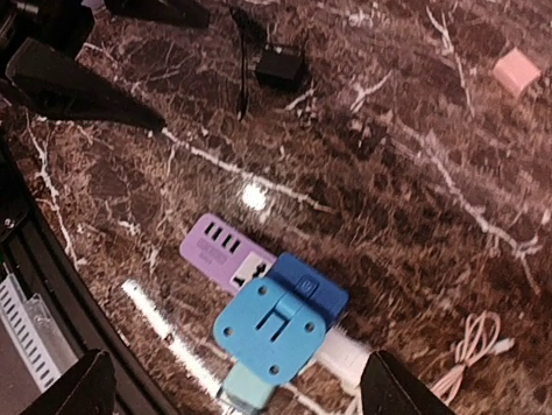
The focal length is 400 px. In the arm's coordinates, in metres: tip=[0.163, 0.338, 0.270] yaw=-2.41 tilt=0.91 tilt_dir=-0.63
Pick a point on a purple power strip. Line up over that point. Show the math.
Purple power strip: pixel (214, 246)
Where the gripper would land: (304, 357)
Gap right in the image ≈ -0.087 m
Gap up in the image ≈ 0.099 m
Image right, in the arm's axes = (cos(yaw), sin(yaw)) = (cos(-2.41), sin(-2.41)) = (-0.744, -0.668)
Image up, in the arm's axes = (-sin(yaw), cos(yaw)) = (0.668, -0.744)
Move = gap right × image right + gap up × image up = -0.087 × (-0.744, -0.668) + 0.099 × (0.668, -0.744) = (0.131, -0.016) m
Target = tip + move = (0.163, 0.338) + (0.131, -0.016) = (0.294, 0.322) m
Distance to move = √(0.131² + (-0.016)²) = 0.132 m
Lined up before moving (within 0.02 m)? 0.132 ≥ 0.02, so no
